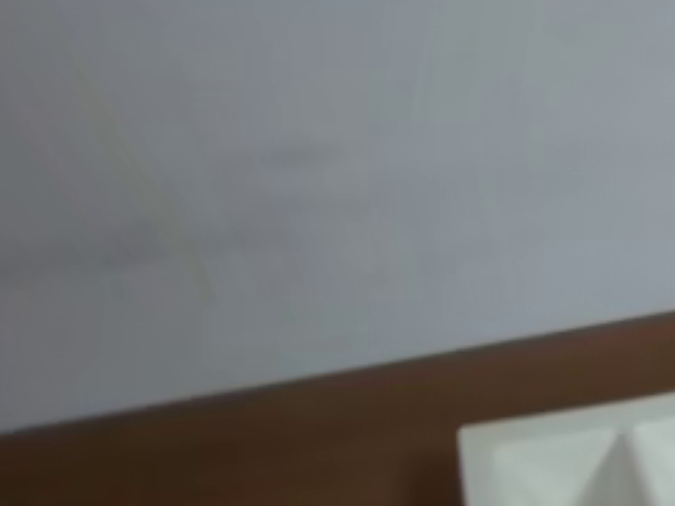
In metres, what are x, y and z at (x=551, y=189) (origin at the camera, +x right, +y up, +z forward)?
(0.150, 0.045, 0.616)

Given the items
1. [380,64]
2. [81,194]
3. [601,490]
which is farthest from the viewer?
[81,194]

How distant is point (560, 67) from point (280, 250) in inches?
8.97

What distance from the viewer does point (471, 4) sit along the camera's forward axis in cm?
56.4

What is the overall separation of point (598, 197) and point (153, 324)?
1.068 ft

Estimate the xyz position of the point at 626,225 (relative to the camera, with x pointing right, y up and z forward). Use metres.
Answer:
(0.208, 0.021, 0.625)

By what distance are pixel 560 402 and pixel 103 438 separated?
0.321 meters

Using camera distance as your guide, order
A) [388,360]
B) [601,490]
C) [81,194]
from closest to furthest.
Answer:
[601,490], [81,194], [388,360]

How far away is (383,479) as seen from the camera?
0.566 meters

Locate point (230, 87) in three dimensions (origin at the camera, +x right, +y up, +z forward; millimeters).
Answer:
(-63, 104, 597)

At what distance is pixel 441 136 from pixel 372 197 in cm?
6.4

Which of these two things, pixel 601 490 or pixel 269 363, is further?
pixel 269 363

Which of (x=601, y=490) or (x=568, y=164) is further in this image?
(x=568, y=164)

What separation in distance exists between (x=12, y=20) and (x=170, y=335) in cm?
22.7

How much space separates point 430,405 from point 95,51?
308 millimetres

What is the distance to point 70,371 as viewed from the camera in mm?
692

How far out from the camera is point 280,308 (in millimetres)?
665

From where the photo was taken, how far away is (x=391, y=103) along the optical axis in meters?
0.595

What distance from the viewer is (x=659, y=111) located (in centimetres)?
58.7

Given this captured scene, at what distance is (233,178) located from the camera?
24.56 inches

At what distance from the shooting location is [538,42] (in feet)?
1.879

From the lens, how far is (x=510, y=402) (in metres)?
0.606

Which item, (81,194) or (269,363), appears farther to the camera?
(269,363)
